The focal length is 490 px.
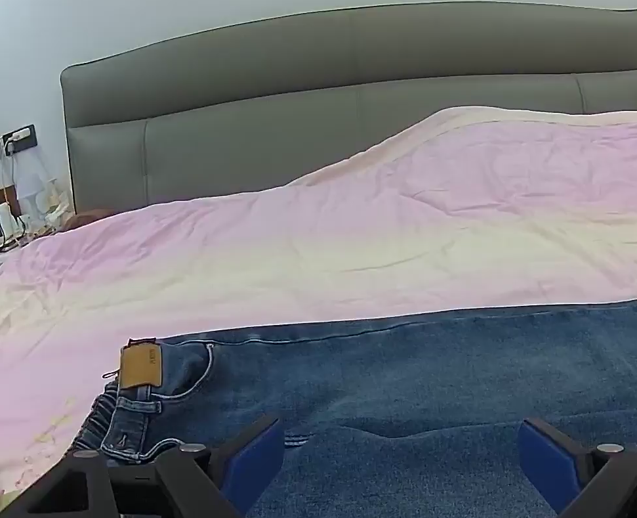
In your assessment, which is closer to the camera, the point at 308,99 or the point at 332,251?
the point at 332,251

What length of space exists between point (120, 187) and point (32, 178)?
0.509 metres

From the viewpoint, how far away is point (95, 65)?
1363 millimetres

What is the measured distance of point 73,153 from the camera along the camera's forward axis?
1.398 metres

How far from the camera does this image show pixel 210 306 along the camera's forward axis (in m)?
0.691

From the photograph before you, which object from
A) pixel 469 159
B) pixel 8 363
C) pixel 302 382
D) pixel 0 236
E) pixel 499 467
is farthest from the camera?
pixel 0 236

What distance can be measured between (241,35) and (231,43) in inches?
1.41

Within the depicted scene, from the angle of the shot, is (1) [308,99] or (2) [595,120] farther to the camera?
(1) [308,99]

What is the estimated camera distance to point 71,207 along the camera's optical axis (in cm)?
148.6

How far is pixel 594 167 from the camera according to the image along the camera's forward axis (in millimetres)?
905

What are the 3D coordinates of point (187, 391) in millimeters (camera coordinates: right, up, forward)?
(-134, -128, 463)

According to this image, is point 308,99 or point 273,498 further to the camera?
point 308,99

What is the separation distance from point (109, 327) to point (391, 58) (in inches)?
39.60

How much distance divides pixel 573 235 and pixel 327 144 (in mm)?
712

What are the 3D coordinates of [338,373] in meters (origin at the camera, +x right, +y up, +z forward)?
(0.020, -0.120, 0.505)

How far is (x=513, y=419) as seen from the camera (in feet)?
1.304

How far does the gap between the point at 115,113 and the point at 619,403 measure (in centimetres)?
146.1

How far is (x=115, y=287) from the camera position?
802 millimetres

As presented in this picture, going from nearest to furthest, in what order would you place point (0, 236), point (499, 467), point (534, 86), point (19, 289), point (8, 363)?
point (499, 467), point (8, 363), point (19, 289), point (534, 86), point (0, 236)

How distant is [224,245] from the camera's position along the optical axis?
0.884m

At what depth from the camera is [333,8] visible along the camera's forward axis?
4.393 ft

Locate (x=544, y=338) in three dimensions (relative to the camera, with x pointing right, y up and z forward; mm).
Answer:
(253, -87, 502)

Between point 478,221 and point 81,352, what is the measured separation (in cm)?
67.7
